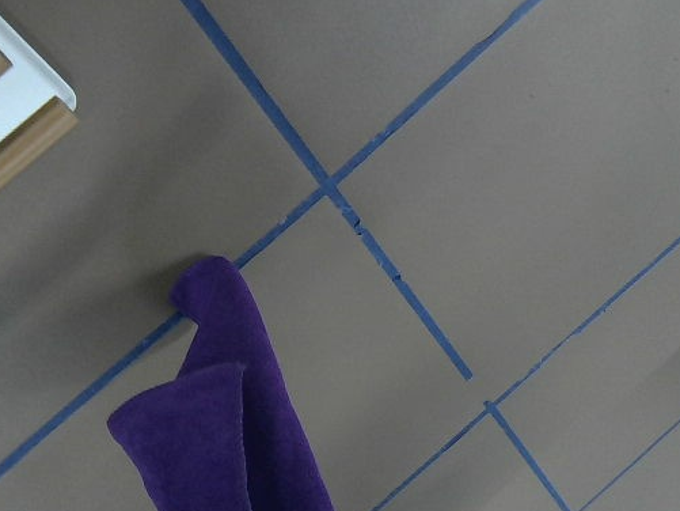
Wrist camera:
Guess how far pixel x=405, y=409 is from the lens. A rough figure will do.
67 cm
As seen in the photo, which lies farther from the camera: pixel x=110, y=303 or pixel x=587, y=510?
pixel x=587, y=510
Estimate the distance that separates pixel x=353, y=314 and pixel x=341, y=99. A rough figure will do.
20 cm
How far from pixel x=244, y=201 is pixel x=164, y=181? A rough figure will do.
6 cm
